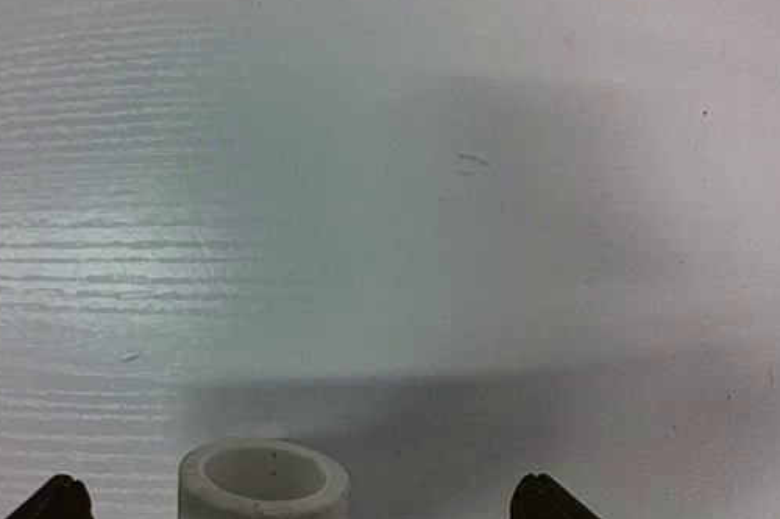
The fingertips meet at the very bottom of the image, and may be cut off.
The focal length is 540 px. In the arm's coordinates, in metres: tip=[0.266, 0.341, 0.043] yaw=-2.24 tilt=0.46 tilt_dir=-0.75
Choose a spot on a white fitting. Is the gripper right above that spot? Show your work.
White fitting: at (261, 511)
Where the gripper would land: (326, 507)
Gap right in the image: about -0.012 m
Gap up in the image: about 0.002 m
Image right, in the arm's axes = (cos(yaw), sin(yaw)) = (cos(-2.24), sin(-2.24)) = (-0.620, -0.784)
Image up, in the arm's axes = (-sin(yaw), cos(yaw)) = (0.784, -0.620)
Move = gap right * image right + gap up * image up = -0.012 * (-0.620, -0.784) + 0.002 * (0.784, -0.620) = (0.009, 0.008) m
New position = tip + move = (0.266, 0.341) + (0.009, 0.008) = (0.275, 0.349) m
Distance to move = sqrt(0.009^2 + 0.008^2) = 0.012 m
Lined up (within 0.02 m)? 0.012 < 0.02, so yes
